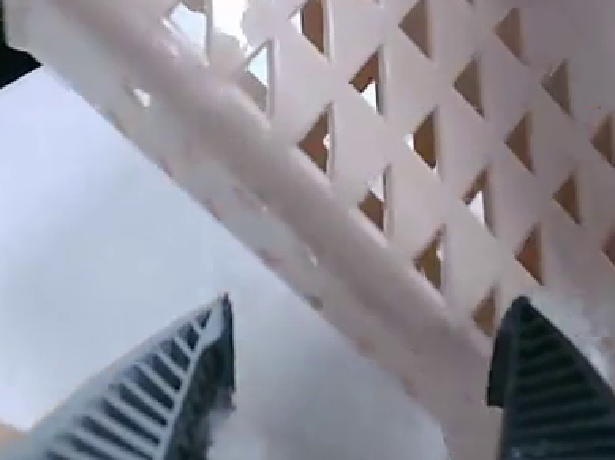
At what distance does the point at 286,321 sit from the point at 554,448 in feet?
0.743

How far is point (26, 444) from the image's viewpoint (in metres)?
0.090

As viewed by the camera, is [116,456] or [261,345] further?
[261,345]

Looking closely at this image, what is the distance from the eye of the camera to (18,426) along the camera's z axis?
31.9cm

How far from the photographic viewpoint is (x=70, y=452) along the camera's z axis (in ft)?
0.294

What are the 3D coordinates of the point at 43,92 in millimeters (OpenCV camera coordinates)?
(-156, -81, 413)

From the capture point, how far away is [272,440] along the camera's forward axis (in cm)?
29.3

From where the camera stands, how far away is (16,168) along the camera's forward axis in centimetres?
39.0

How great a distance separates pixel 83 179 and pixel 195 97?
10.95 inches

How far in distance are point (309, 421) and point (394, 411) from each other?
0.034 m

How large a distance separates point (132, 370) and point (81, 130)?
0.313 meters

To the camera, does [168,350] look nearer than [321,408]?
Yes

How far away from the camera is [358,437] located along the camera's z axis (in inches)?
11.28

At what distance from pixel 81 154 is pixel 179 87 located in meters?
0.287

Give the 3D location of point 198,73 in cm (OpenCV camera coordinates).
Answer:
(-1.8, -2.6, 11.5)

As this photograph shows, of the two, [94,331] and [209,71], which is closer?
[209,71]

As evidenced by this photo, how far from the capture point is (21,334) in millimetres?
340

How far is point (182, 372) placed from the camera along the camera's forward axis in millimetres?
108

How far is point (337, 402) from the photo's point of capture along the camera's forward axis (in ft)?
0.966

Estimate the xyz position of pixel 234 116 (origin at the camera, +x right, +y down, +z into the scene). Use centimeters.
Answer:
(-1.2, -1.9, 11.8)
